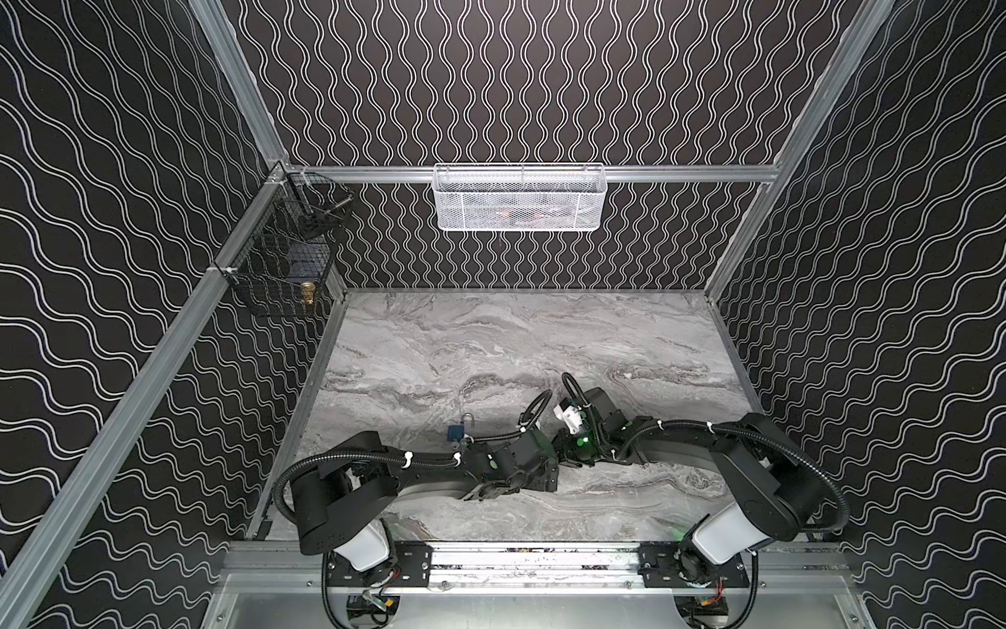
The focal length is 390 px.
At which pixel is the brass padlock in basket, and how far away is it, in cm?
(308, 288), 82.6 cm
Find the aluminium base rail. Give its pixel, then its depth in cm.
(453, 569), 76.8 cm
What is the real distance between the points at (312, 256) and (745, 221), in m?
1.113
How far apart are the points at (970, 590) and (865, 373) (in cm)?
33.1
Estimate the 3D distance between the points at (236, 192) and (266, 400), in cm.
45.4
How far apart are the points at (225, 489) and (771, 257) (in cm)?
133.4
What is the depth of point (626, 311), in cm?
117.2
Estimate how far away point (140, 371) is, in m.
0.575
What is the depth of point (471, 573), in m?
0.755
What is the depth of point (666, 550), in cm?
77.2
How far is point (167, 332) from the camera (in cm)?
62.3
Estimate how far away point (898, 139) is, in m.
0.659
